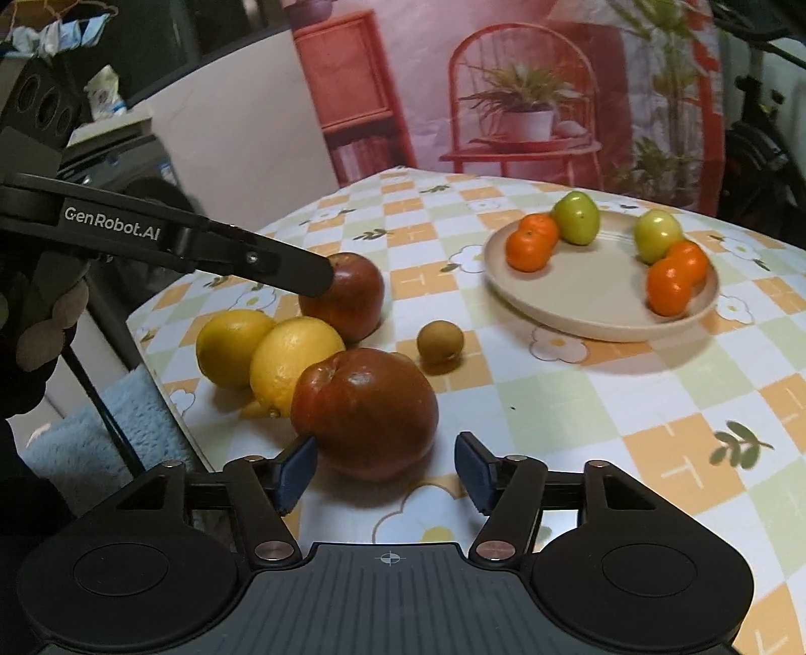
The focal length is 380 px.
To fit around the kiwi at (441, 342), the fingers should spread 2.9 centimetres.
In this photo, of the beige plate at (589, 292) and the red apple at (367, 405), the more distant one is the beige plate.
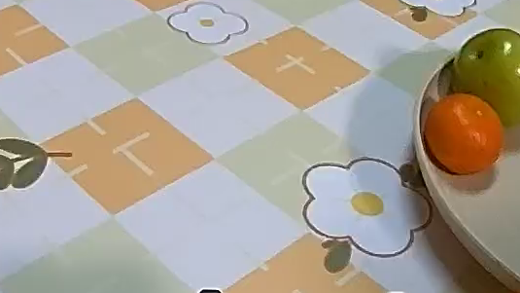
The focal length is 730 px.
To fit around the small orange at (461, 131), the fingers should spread 3.6 centimetres.
